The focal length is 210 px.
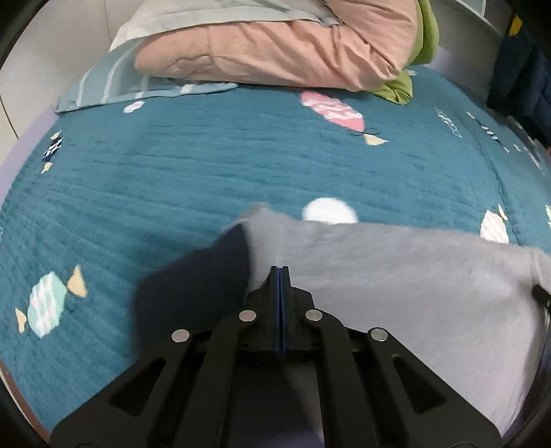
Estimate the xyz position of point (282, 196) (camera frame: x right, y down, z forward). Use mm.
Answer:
(5, -20, 170)

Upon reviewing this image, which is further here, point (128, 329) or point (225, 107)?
point (225, 107)

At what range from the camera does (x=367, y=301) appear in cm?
12.2

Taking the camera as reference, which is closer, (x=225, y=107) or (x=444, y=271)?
(x=444, y=271)

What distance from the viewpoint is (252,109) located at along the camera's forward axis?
0.783ft

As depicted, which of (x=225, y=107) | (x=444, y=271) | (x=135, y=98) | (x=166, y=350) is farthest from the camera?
(x=135, y=98)

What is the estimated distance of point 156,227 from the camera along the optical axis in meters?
0.153

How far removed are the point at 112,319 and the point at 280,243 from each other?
0.462ft

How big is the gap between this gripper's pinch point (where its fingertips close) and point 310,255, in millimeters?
28

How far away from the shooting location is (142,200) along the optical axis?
16.6cm

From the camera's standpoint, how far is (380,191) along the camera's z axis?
0.583 ft

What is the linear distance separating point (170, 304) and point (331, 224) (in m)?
0.129

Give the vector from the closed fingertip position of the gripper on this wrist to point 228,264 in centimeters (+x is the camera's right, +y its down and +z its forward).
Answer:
(-3.1, -0.7, 0.5)

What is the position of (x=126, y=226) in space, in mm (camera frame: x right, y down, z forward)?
(-130, 4, 151)

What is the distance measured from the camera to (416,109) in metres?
0.283

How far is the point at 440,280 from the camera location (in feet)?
0.413

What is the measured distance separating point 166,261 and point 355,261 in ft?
0.441

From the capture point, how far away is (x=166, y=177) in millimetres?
180

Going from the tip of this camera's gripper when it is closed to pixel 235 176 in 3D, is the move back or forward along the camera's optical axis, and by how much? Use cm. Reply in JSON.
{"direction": "forward", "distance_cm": 5.0}

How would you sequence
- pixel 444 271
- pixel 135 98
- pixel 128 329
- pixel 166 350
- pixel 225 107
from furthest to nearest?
pixel 135 98 > pixel 225 107 > pixel 444 271 > pixel 128 329 > pixel 166 350

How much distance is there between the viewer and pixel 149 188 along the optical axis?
173 mm

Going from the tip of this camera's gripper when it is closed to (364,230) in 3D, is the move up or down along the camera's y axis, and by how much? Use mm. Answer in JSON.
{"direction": "up", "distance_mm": 28}

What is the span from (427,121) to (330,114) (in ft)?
0.649

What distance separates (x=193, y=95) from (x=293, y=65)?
15.5 cm

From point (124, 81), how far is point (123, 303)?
41.1 centimetres

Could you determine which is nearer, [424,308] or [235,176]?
[424,308]

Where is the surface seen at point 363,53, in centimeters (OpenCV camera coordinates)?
(11.2, -21.4, 18.9)
